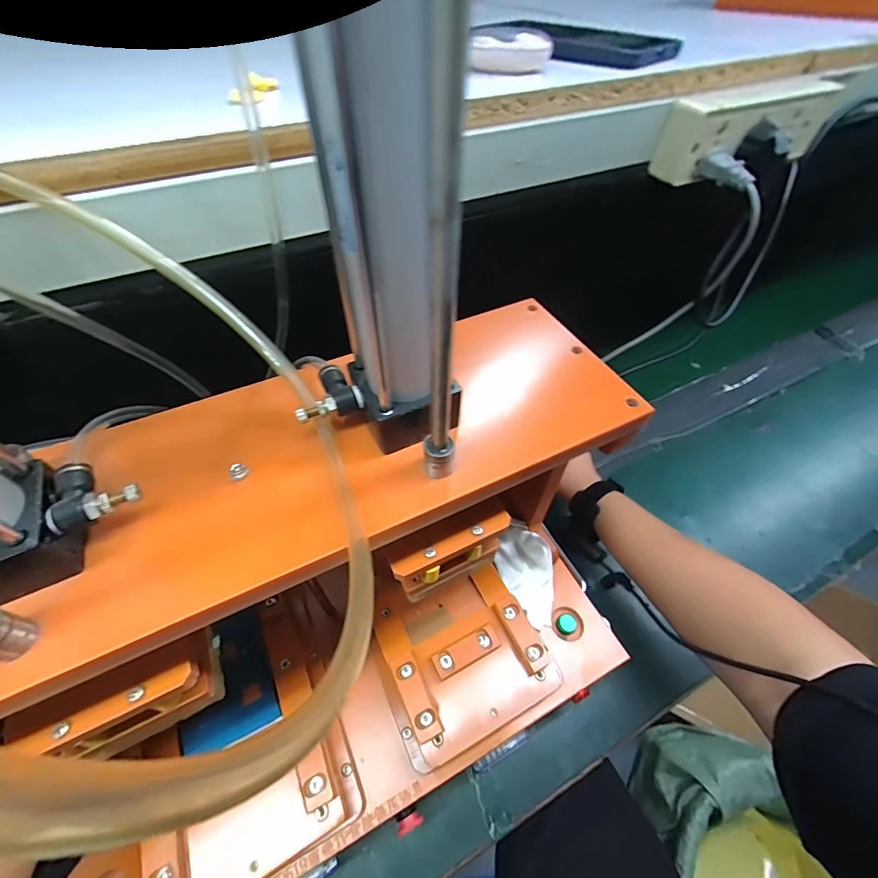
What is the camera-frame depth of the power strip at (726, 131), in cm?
33.5
